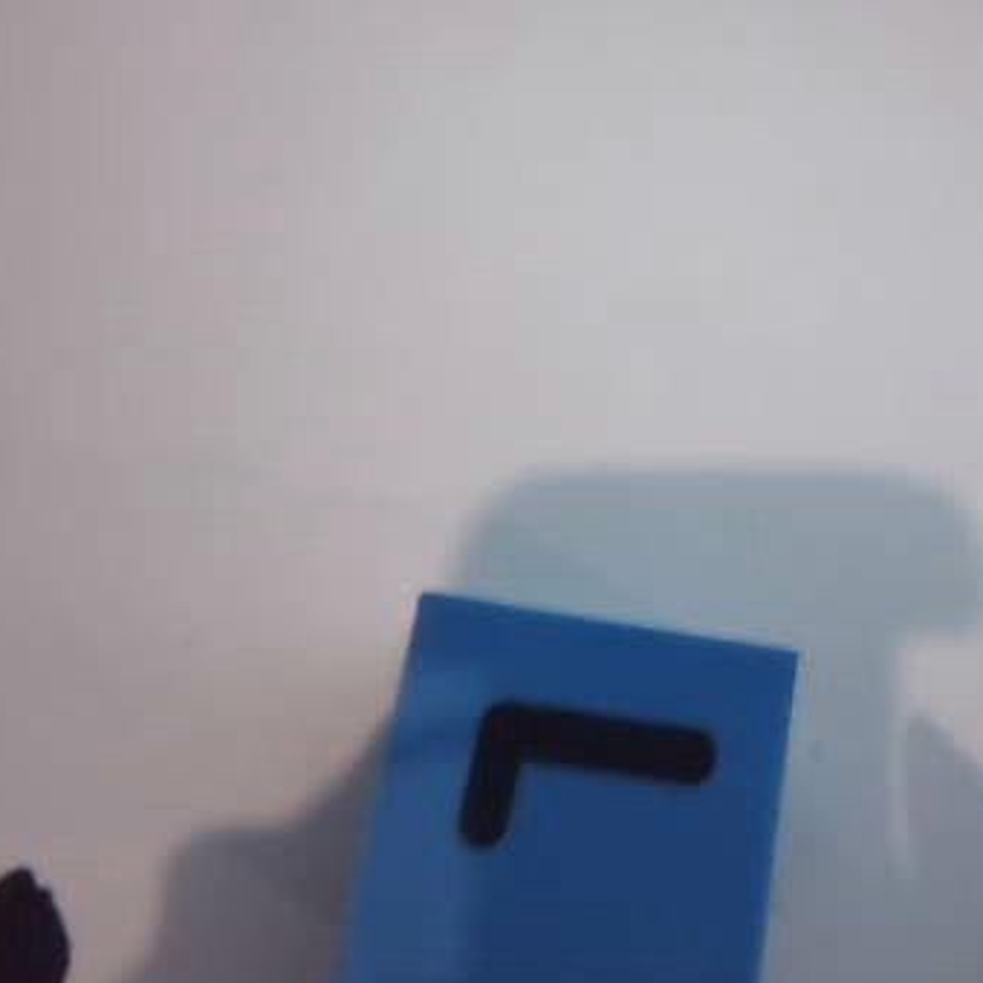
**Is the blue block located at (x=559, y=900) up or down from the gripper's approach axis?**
down

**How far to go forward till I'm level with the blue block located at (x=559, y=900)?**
41 mm

